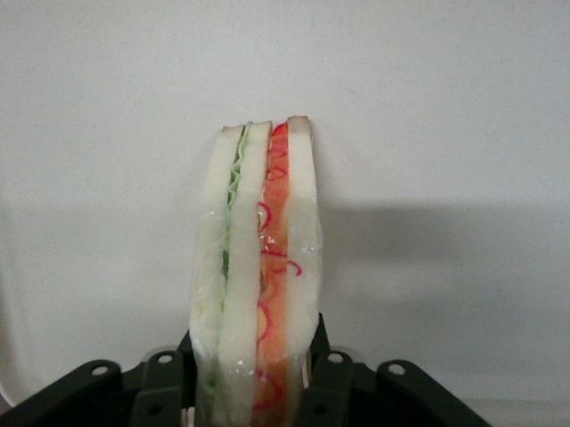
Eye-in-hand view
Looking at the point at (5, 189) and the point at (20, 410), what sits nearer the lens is the point at (20, 410).
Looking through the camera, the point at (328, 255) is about 198 mm away.
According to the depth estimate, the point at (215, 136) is 190 mm from the camera.
